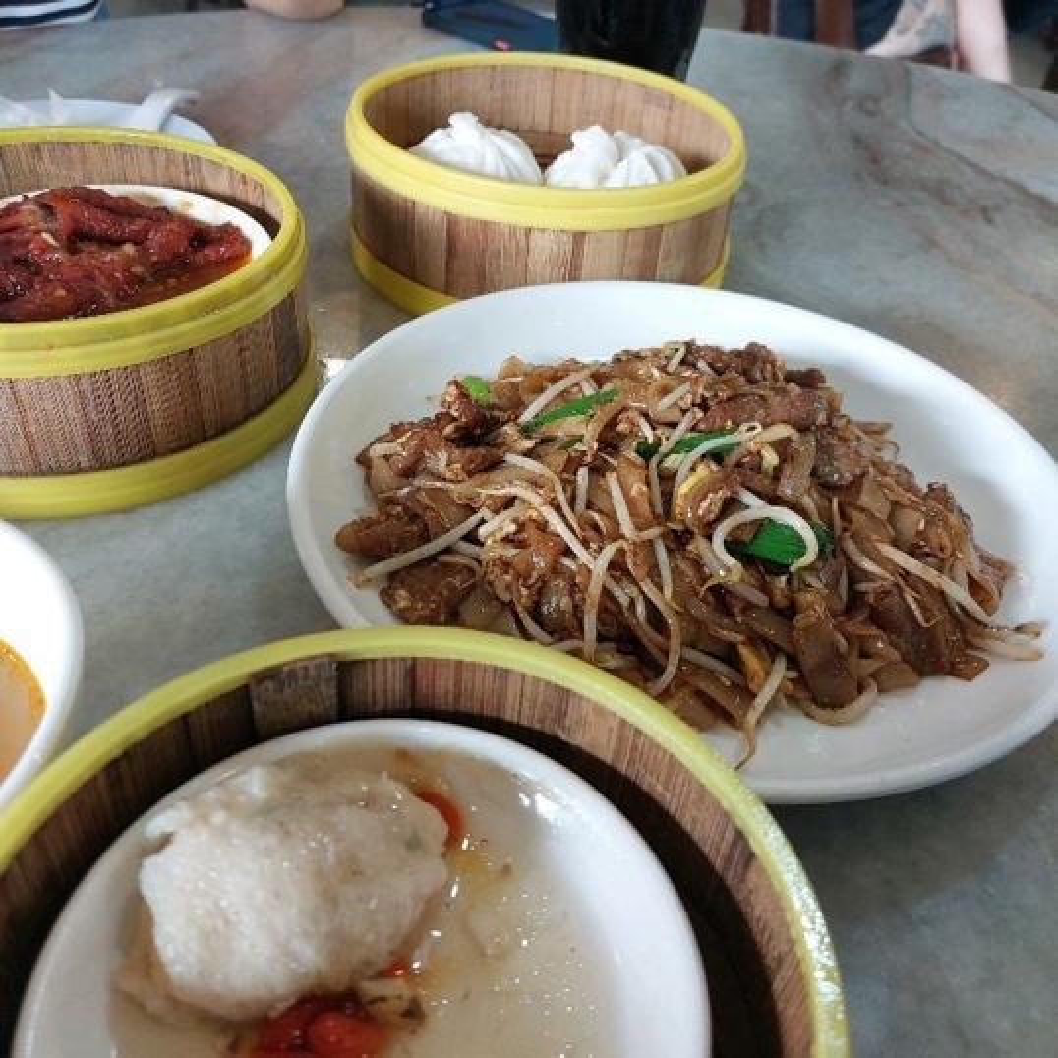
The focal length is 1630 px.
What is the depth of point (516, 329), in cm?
58.3
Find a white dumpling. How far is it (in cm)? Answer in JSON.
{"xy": [280, 887], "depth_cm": 33.6}
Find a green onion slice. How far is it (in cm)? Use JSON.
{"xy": [781, 543], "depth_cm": 48.0}
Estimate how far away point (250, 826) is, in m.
0.341
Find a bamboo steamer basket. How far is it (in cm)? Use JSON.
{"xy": [528, 223], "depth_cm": 59.3}
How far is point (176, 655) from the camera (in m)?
0.482
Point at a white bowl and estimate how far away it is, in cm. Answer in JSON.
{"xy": [555, 844], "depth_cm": 36.7}
